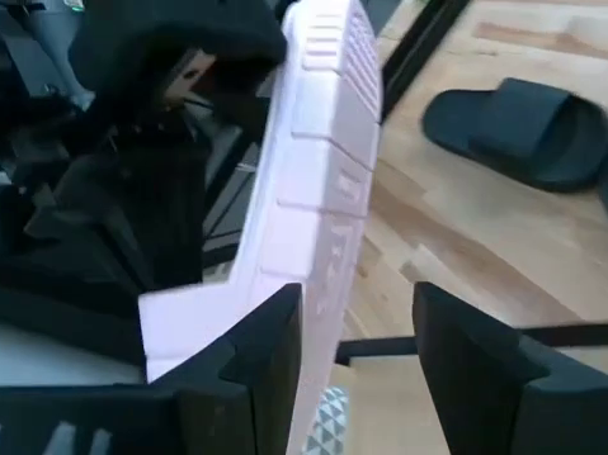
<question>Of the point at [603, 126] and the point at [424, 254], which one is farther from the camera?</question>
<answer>point at [424, 254]</answer>
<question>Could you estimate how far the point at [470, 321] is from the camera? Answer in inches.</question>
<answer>3.1</answer>
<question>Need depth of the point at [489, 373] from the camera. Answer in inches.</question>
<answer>2.6</answer>
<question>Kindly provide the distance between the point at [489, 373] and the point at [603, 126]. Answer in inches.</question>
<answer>15.4</answer>
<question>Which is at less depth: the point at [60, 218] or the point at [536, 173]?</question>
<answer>point at [60, 218]</answer>
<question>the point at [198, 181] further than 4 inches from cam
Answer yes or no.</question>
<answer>Yes.</answer>
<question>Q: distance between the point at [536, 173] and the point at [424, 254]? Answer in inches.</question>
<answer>6.1</answer>
